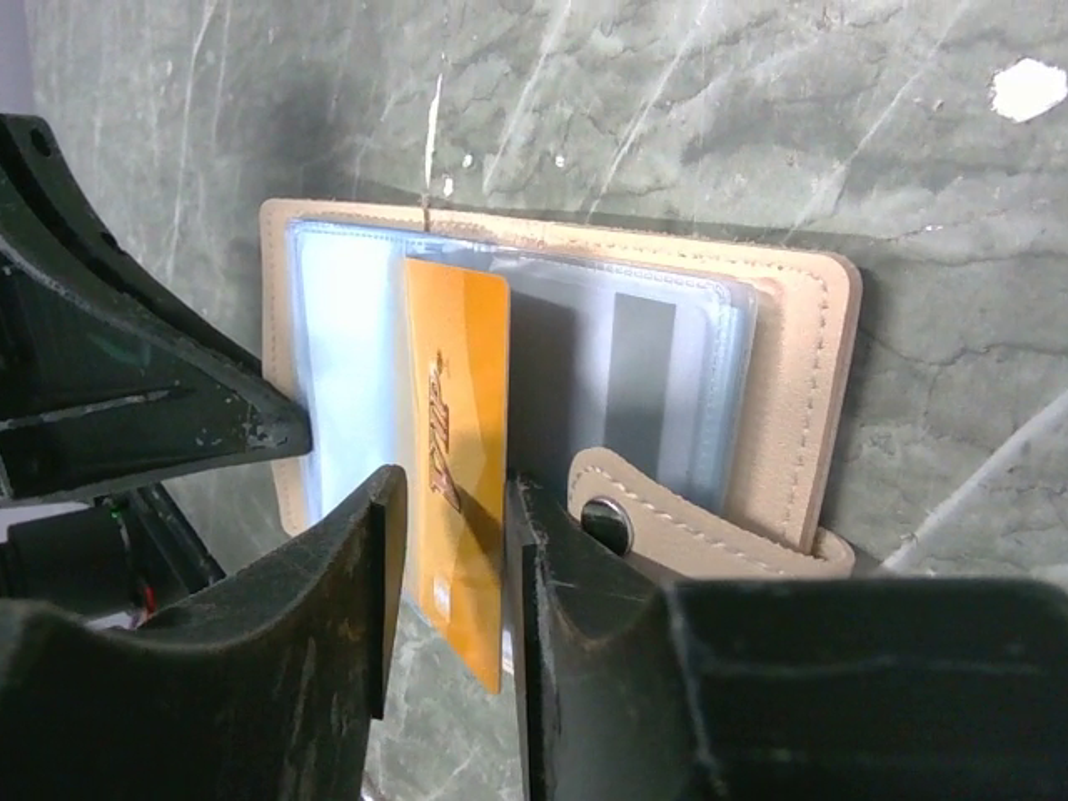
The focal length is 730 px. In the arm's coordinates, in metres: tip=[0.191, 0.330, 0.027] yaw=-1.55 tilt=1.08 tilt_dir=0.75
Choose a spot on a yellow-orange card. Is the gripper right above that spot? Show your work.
Yellow-orange card: at (456, 384)
Spot straight below the gripper: (463, 485)
Gap right in the image ≈ 0.000 m
Gap up in the image ≈ 0.021 m
Image right, in the arm's axes = (cos(yaw), sin(yaw)) = (cos(-1.55), sin(-1.55)) = (0.021, -1.000)
Image up, in the arm's axes = (-sin(yaw), cos(yaw)) = (1.000, 0.021)
Move = gap right * image right + gap up * image up = 0.000 * (0.021, -1.000) + 0.021 * (1.000, 0.021) = (0.021, 0.000) m
Goal = tip + move = (0.191, 0.330) + (0.021, 0.000) = (0.212, 0.330) m
Distance to move = sqrt(0.021^2 + 0.000^2) = 0.021 m
Lined up (within 0.02 m)? 0.021 >= 0.02, so no
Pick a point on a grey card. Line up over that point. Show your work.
Grey card: at (639, 376)
Spot straight below the gripper: (463, 485)
Gap right in the image ≈ 0.039 m
Gap up in the image ≈ 0.025 m
Image right, in the arm's axes = (cos(yaw), sin(yaw)) = (cos(-1.55), sin(-1.55)) = (0.021, -1.000)
Image up, in the arm's axes = (-sin(yaw), cos(yaw)) = (1.000, 0.021)
Move = gap right * image right + gap up * image up = 0.039 * (0.021, -1.000) + 0.025 * (1.000, 0.021) = (0.026, -0.038) m
Goal = tip + move = (0.191, 0.330) + (0.026, -0.038) = (0.217, 0.292) m
Distance to move = sqrt(0.026^2 + (-0.038)^2) = 0.046 m
Lined up before moving (within 0.02 m)? 0.046 >= 0.02, so no
